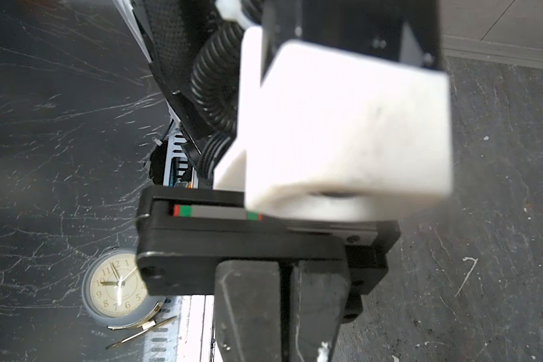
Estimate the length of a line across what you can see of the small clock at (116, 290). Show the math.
Physical size ≈ 8.7 cm
Opposite edges: (96, 259), (139, 325)
Apparent size = √((139 − 96)² + (325 − 259)²) = 79 px
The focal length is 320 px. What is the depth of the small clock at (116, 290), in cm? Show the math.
Depth = focal length × physical size / apparent size = 320 × 8.7 / 79 = 35.2 cm
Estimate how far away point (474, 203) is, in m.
0.527
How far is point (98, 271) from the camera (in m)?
0.369
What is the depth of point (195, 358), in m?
0.406
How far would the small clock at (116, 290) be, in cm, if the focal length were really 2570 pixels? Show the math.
Depth = focal length × physical size / apparent size = 2570 × 8.7 / 79 = 283.0 cm
